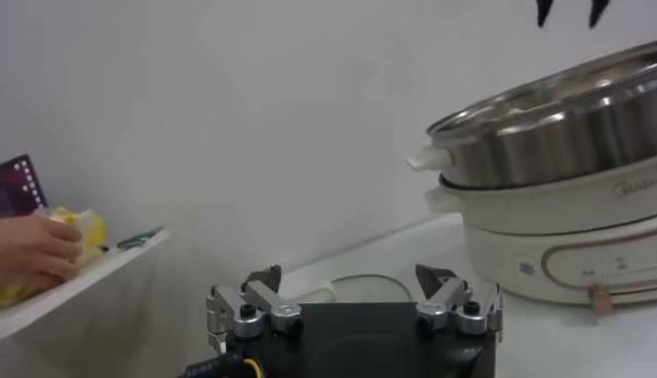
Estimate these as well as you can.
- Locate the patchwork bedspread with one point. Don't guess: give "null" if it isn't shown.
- null
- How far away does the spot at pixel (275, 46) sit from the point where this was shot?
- roughly 27.7 in
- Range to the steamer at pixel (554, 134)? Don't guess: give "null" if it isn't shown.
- roughly 12.1 in
